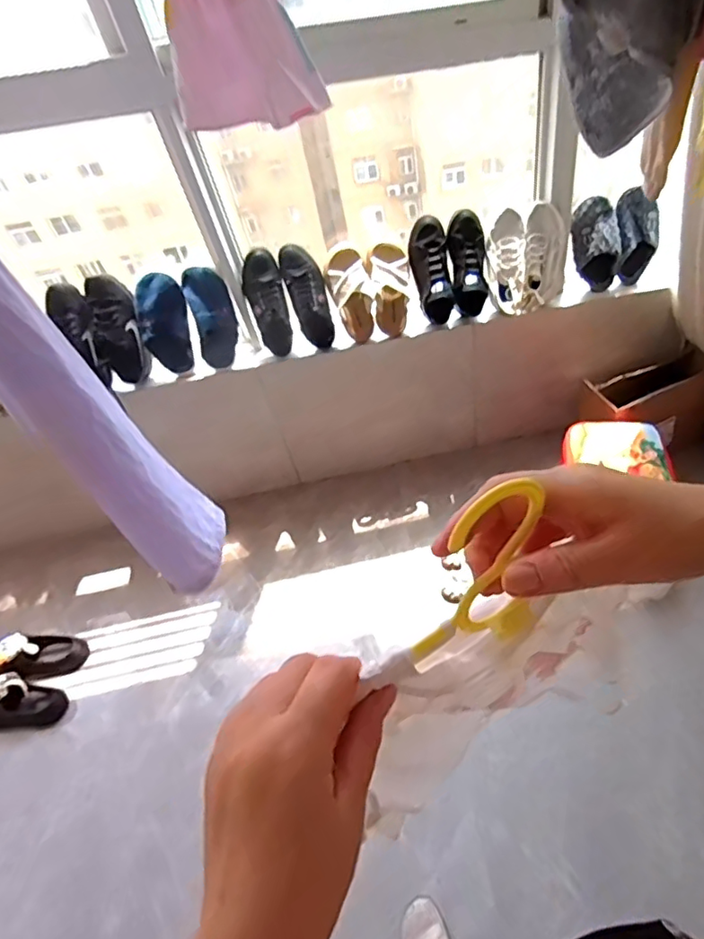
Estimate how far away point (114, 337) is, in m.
1.364
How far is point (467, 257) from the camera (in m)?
1.445
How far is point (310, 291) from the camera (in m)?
1.421
